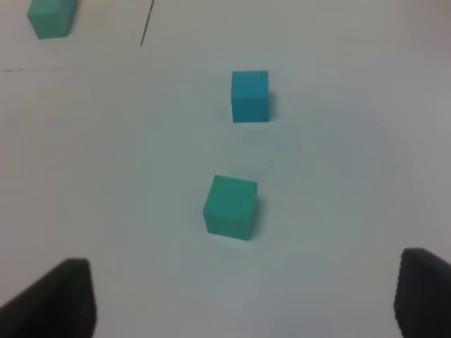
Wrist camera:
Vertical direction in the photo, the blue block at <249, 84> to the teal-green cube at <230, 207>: down.
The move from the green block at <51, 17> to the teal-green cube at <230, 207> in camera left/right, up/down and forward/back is 23.4cm to the right, 23.2cm down and 20.4cm back.
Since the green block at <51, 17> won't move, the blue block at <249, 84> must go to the left in the image to meet it.
